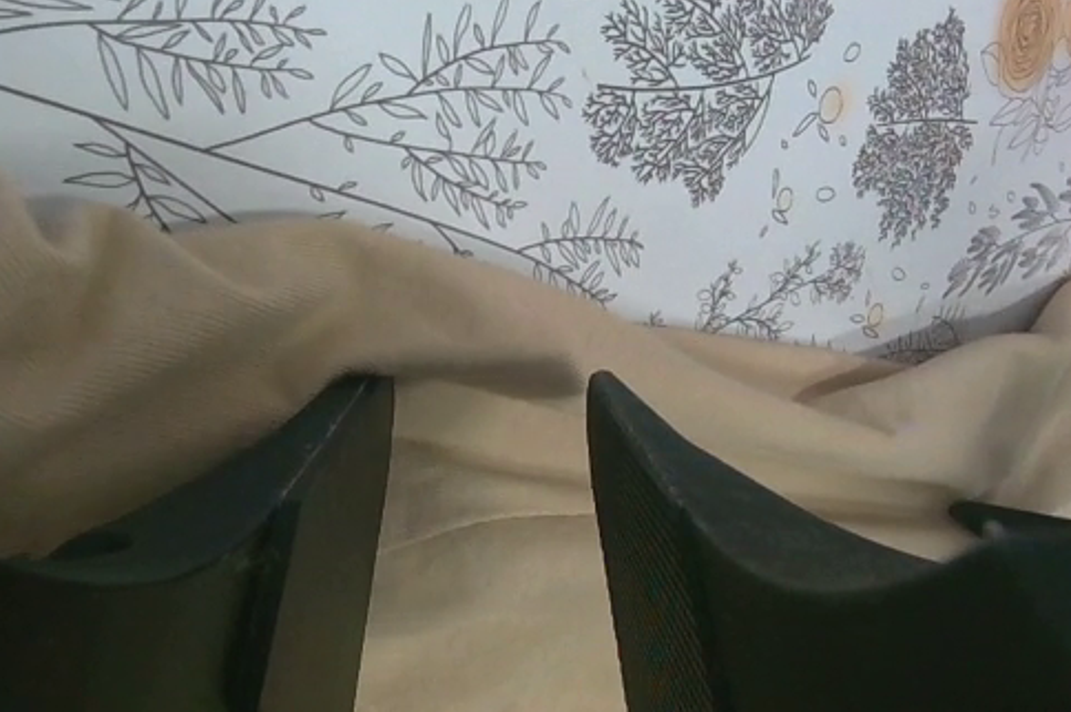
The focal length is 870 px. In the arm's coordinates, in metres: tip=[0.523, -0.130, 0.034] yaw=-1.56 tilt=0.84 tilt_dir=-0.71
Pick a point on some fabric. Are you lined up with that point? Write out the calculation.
Fabric: pixel (16, 372)
Spot straight below the gripper: (462, 374)
Error right in the picture ≈ -0.069 m
Error up in the picture ≈ 0.017 m
Picture right, in the arm's axes = (cos(yaw), sin(yaw)) = (cos(-1.56), sin(-1.56)) = (0.011, -1.000)
Picture up, in the arm's axes = (-sin(yaw), cos(yaw)) = (1.000, 0.011)
Move = error right × picture right + error up × picture up = -0.069 × (0.011, -1.000) + 0.017 × (1.000, 0.011) = (0.016, 0.069) m
Goal = tip + move = (0.523, -0.130) + (0.016, 0.069) = (0.539, -0.061) m
Length of the move = √(0.016² + 0.069²) = 0.071 m
Lined up (within 0.02 m)? 0.071 ≥ 0.02, so no
